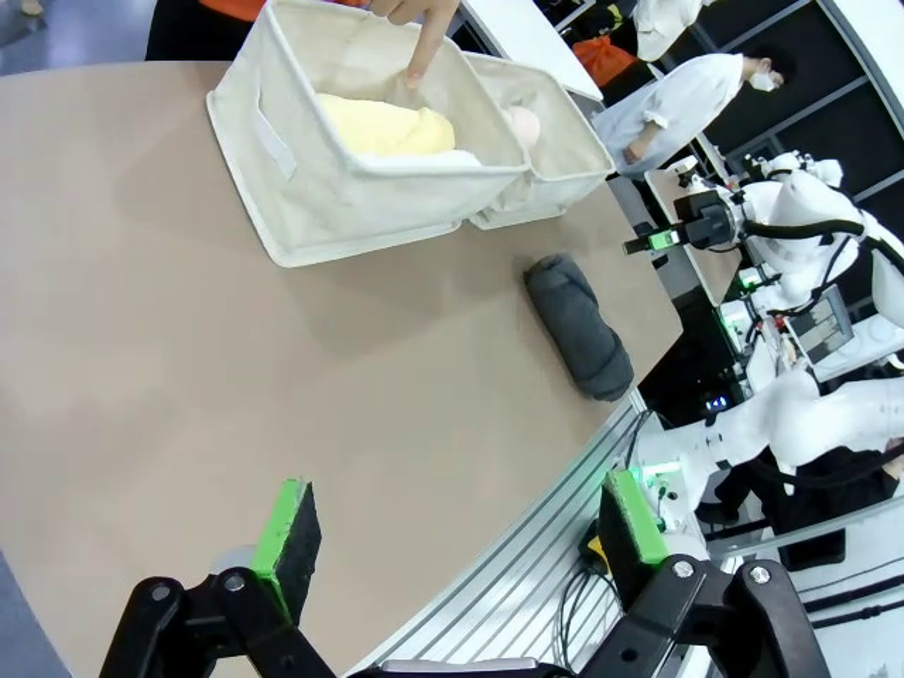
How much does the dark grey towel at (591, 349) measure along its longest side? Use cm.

21.4cm

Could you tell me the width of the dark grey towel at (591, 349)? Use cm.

6.8cm

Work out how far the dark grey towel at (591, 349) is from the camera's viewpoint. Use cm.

64.7cm

